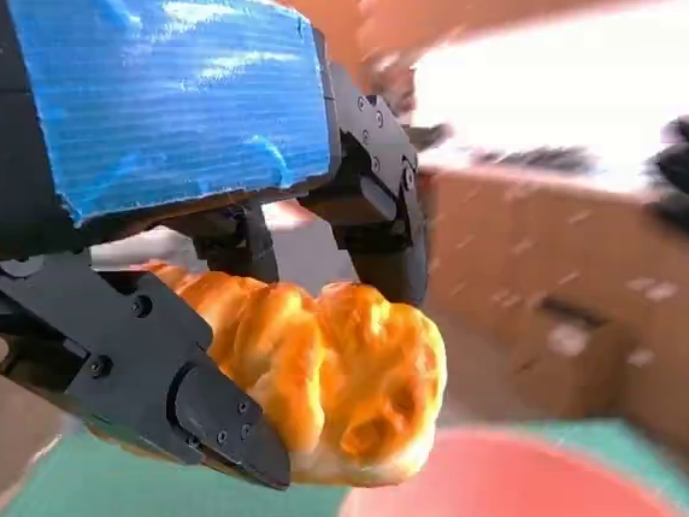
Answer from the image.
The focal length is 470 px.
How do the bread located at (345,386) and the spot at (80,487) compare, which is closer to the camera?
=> the bread located at (345,386)
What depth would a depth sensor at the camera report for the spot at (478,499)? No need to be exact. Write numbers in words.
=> three hundred fourteen millimetres
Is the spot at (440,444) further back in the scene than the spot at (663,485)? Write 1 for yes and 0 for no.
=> 0
